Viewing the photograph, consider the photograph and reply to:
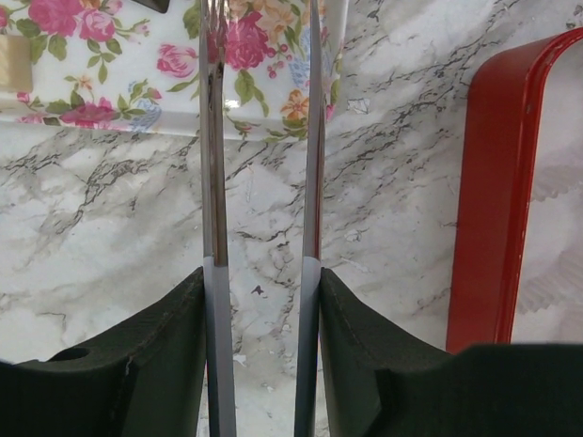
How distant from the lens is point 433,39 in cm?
20.0

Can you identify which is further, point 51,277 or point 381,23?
point 51,277

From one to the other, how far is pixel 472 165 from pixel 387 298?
0.281 feet

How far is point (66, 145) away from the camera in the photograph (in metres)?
0.213

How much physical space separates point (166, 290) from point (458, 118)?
18.4 cm

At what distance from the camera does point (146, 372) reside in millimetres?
69

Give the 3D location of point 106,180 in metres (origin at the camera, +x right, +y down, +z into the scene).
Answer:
(-0.100, -0.020, 0.218)

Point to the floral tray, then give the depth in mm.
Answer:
(69, 88), 203 mm

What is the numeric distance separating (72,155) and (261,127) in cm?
10.4

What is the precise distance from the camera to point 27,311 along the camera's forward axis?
9.35 inches

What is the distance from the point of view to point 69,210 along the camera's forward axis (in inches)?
8.74

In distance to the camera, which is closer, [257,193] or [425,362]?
[425,362]

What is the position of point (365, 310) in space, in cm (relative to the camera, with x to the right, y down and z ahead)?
(1.8, 2.3, 10.2)

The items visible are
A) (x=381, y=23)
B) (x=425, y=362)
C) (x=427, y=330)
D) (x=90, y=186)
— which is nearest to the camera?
(x=425, y=362)

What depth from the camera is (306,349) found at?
5.01 inches

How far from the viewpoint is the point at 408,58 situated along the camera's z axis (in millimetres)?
203

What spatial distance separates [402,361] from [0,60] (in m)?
0.216

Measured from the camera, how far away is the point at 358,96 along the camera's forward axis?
8.15 inches
